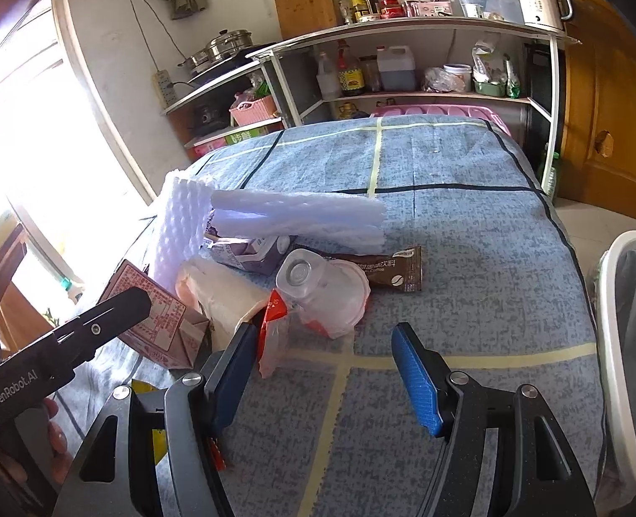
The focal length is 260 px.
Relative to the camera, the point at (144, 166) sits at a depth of 1.05 m.
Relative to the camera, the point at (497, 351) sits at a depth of 0.10 m.
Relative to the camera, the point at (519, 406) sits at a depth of 0.05 m.
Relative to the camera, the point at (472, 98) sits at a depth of 0.80 m.
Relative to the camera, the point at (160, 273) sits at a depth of 0.16 m.
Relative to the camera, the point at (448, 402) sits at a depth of 0.06 m.
